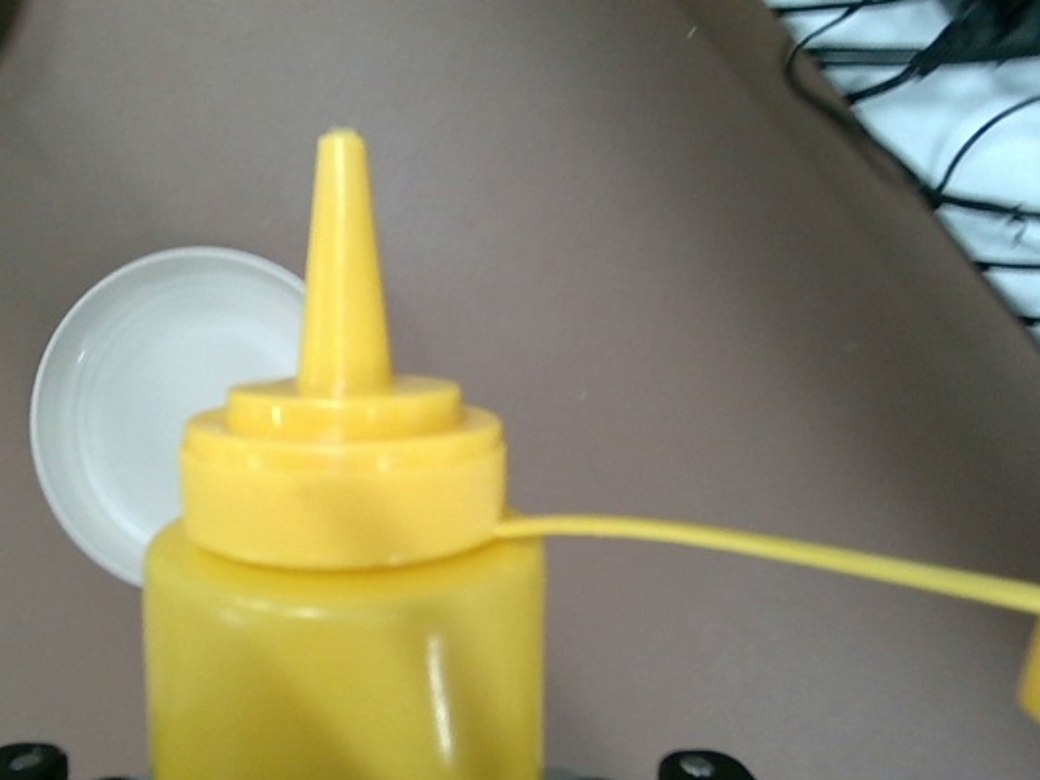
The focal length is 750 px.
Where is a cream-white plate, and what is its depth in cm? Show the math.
Pixel: (188, 323)
Endpoints: (54, 514), (246, 253)
Apparent span = √((246 - 54)² + (514 - 253)²) = 324 px
Physical span ≈ 18.9 cm
Distance = focal length · physical span / apparent span = 750 · 18.9 / 324 = 43.7 cm
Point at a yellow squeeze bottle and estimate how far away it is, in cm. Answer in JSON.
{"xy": [342, 618], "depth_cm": 8.3}
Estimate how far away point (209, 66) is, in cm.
44.0
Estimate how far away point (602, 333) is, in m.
0.44
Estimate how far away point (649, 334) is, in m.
0.44
